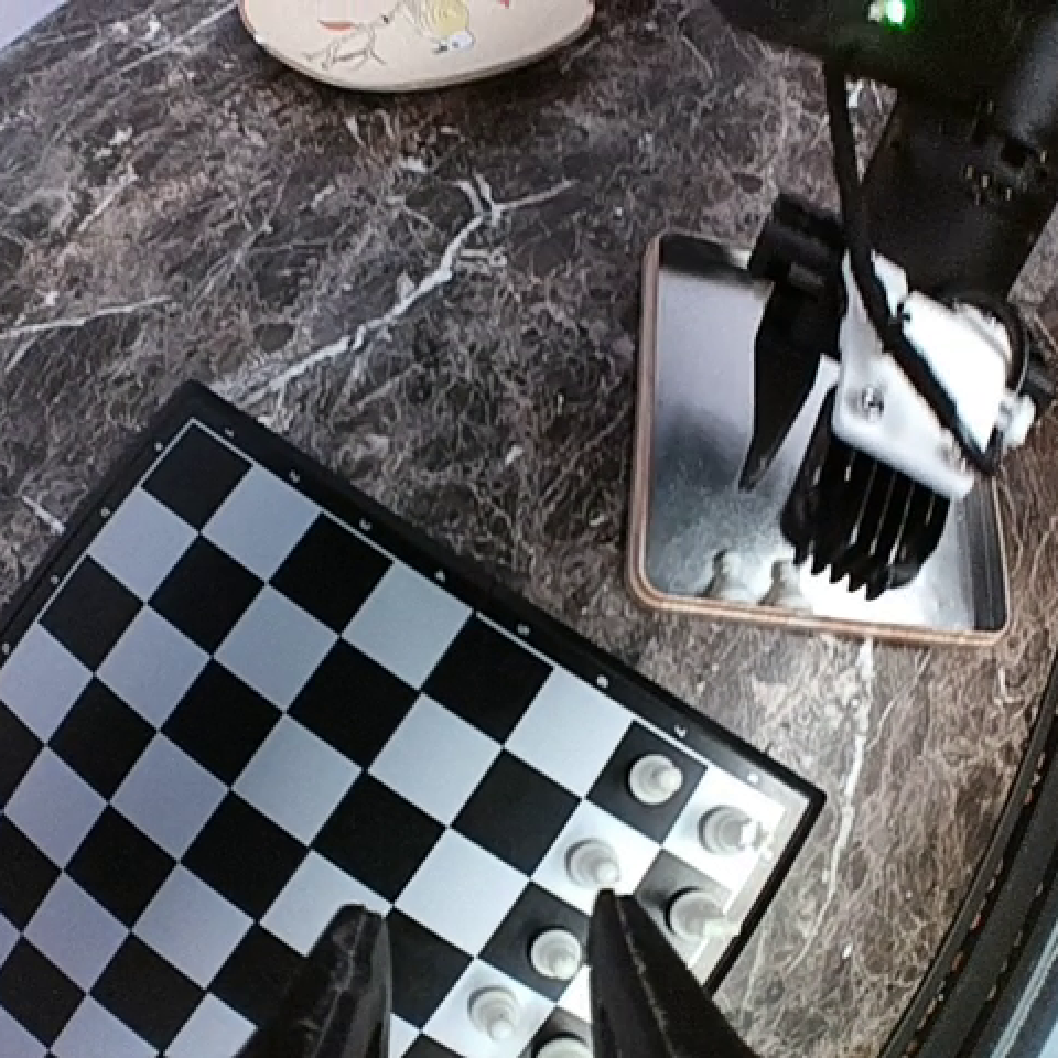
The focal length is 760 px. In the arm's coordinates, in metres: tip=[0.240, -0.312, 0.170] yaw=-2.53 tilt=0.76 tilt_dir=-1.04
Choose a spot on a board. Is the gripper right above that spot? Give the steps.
Board: pixel (230, 662)
Going straight down, the gripper lands at: (454, 851)
Gap right in the picture ≈ -0.075 m
Gap up in the picture ≈ 0.061 m
Picture right, in the arm's axes = (cos(yaw), sin(yaw)) = (cos(-2.53), sin(-2.53)) = (-0.819, -0.574)
Picture up, in the arm's axes = (-sin(yaw), cos(yaw)) = (0.574, -0.819)
Move = gap right * picture right + gap up * picture up = -0.075 * (-0.819, -0.574) + 0.061 * (0.574, -0.819) = (0.096, -0.007) m
Target = tip + move = (0.240, -0.312) + (0.096, -0.007) = (0.336, -0.319) m
Length of the move = sqrt(0.096^2 + (-0.007)^2) = 0.096 m
Lined up (within 0.02 m)? 0.096 >= 0.02, so no
